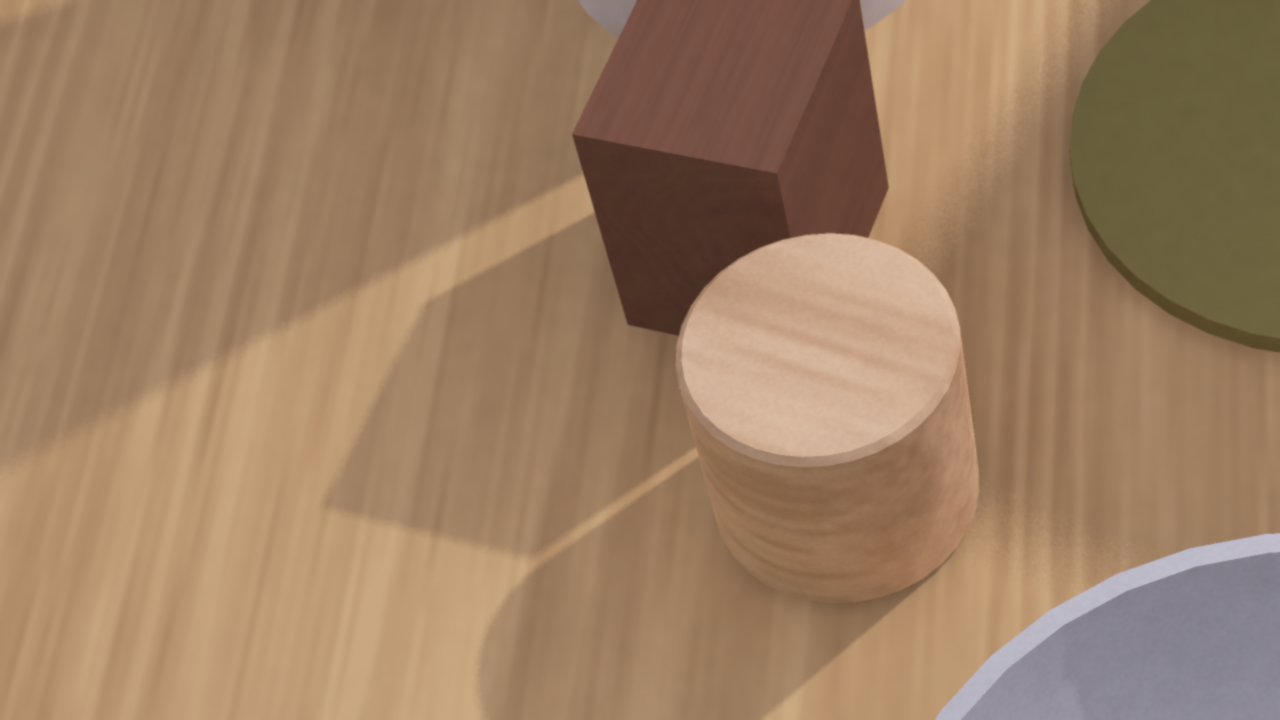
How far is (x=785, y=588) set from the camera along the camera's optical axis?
442 mm

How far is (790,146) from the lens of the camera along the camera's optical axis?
0.432 m

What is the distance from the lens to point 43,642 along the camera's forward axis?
1.521 ft

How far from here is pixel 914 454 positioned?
0.415m

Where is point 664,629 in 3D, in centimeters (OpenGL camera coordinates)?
(0.4, -4.2, -44.5)

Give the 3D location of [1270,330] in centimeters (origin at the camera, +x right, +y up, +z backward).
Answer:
(10.1, 0.5, -45.3)

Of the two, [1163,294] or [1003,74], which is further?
[1003,74]

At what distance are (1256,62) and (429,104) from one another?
14.8 cm

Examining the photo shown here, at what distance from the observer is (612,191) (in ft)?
1.474

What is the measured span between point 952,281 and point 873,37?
2.27 inches

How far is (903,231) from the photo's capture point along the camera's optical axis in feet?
1.583

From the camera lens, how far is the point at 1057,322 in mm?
466

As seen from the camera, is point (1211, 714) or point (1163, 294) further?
point (1163, 294)

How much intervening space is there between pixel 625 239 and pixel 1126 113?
0.302 ft

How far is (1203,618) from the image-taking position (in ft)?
1.296

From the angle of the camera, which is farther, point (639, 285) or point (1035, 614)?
point (639, 285)

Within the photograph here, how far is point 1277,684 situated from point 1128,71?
13.1cm
